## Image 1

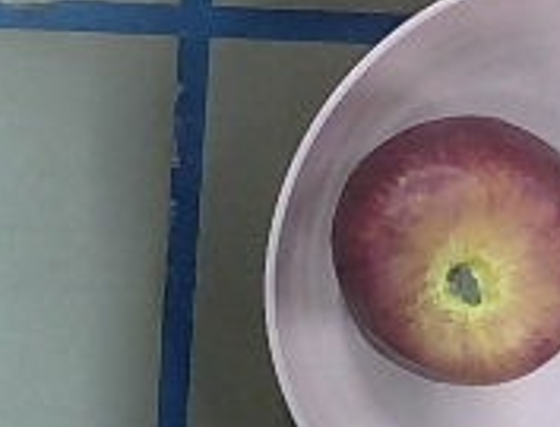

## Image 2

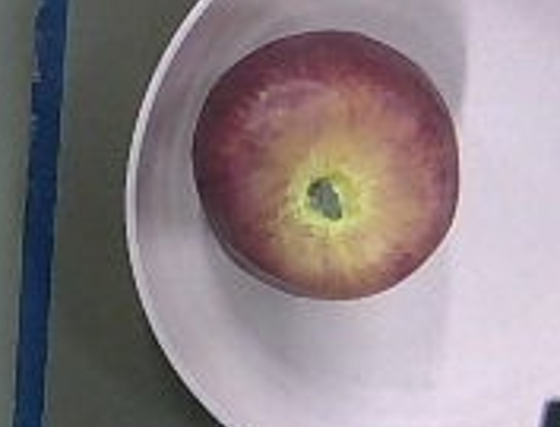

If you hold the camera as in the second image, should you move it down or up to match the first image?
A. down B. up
B
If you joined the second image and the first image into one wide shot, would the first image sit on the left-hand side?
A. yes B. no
A
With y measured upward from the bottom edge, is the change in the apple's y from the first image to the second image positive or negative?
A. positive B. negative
A
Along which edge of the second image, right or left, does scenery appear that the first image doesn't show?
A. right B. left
A
